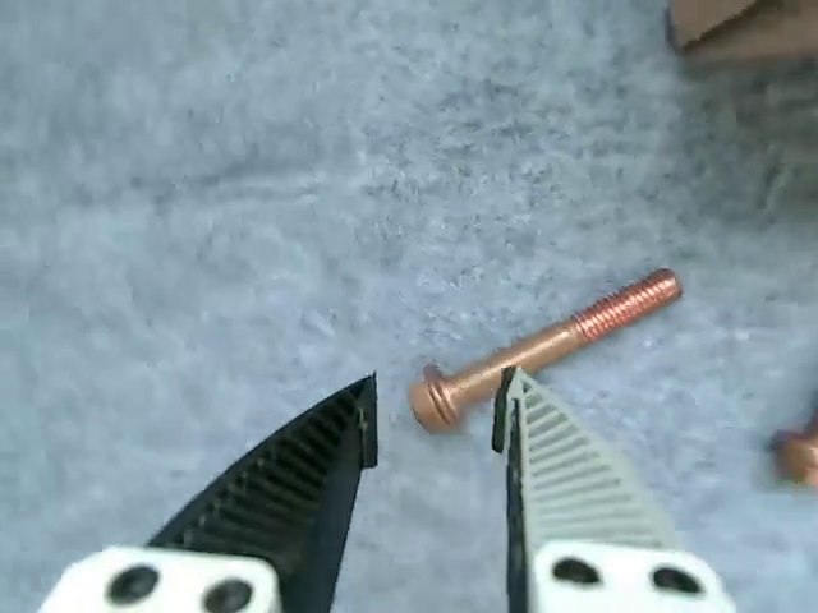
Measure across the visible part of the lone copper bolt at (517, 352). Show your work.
Real size ≈ 7.2 cm
Edge pixels: (414, 412), (663, 268)
Apparent size = √((663 − 414)² + (412 − 268)²) = 288 px
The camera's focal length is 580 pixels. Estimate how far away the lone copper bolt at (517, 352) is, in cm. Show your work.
Distance from the camera = focal length × real size ÷ apparent size = 580 × 7.2 ÷ 288 = 14.5 cm
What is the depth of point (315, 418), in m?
0.110
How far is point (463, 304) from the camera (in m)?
0.150
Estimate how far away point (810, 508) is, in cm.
16.0
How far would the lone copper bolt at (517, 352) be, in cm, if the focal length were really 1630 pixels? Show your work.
Distance from the camera = focal length × real size ÷ apparent size = 1630 × 7.2 ÷ 288 = 40.8 cm
